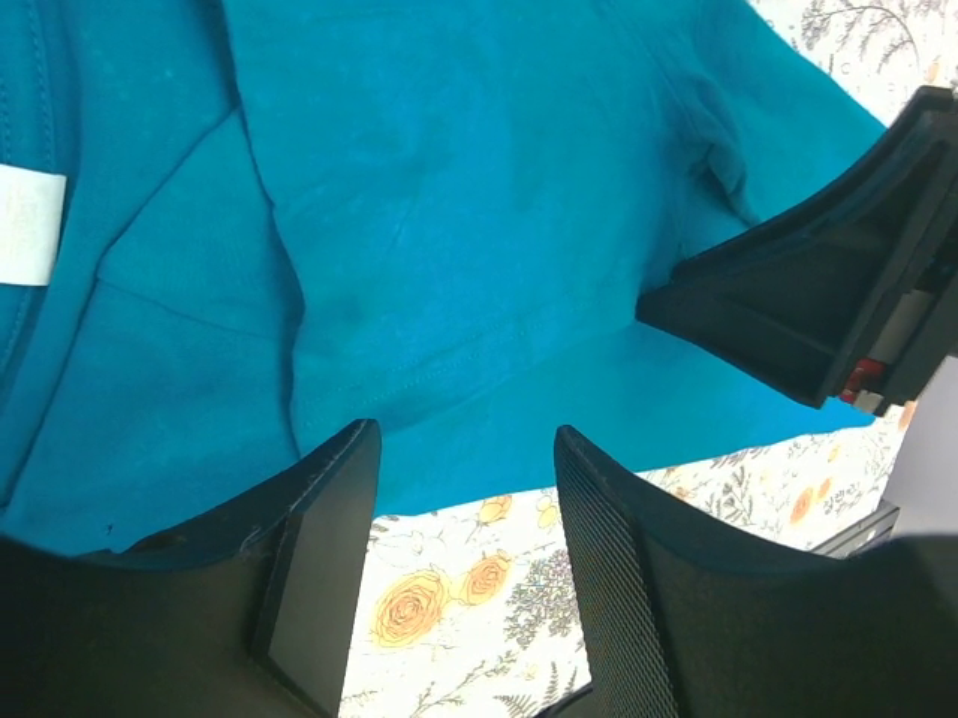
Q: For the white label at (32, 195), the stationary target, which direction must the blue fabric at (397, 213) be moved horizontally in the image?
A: left
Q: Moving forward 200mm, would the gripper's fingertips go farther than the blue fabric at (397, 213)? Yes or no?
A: Yes
